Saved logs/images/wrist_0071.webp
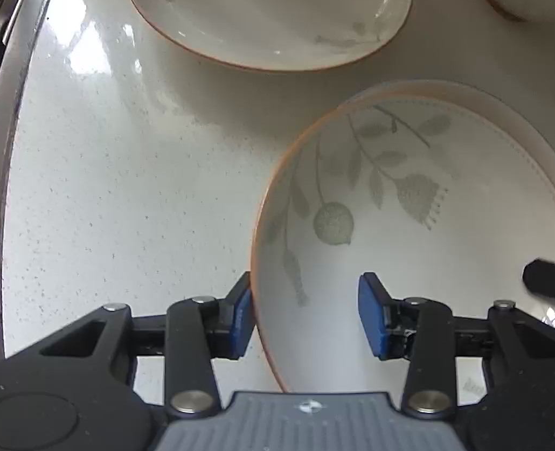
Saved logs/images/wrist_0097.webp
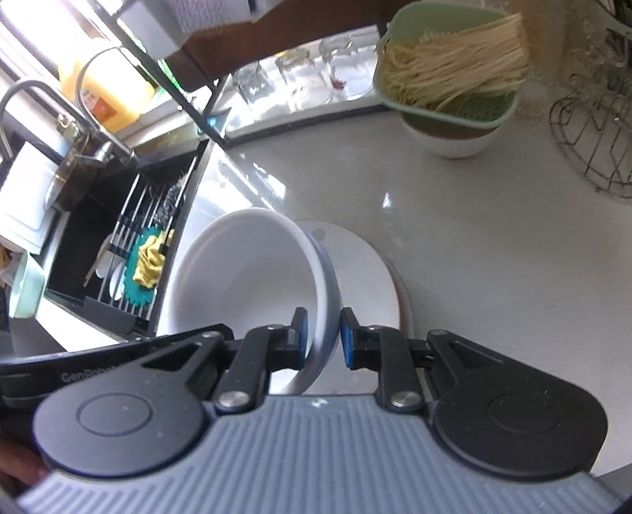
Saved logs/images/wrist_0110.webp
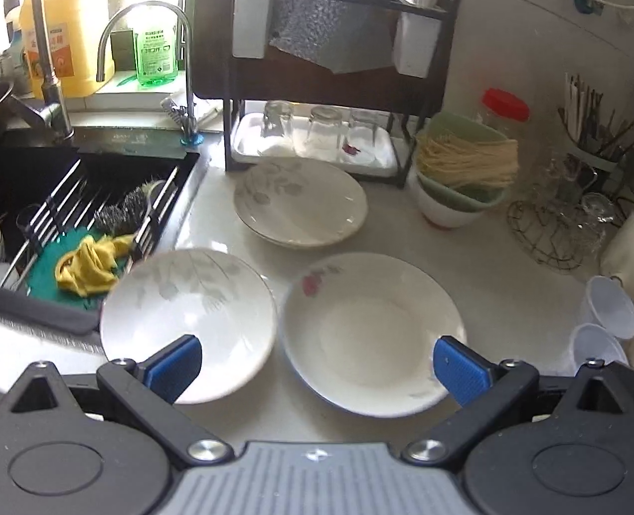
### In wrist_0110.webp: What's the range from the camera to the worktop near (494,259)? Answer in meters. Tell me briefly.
0.535 m, roughly.

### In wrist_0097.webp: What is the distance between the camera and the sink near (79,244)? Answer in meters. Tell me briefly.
0.738 m from the camera.

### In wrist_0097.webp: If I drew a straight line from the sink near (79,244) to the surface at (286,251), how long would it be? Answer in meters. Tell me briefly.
Looks like 0.983 m.

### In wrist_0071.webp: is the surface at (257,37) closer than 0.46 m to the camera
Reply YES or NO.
YES.

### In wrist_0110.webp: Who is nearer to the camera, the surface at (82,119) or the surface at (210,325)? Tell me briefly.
The nearer one is the surface at (210,325).

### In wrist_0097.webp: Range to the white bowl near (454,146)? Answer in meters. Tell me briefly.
About 0.243 m from the camera.

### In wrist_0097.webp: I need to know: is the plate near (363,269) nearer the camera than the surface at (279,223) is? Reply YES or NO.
NO.

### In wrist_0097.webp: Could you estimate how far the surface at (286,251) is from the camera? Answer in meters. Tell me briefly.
About 0.163 m.

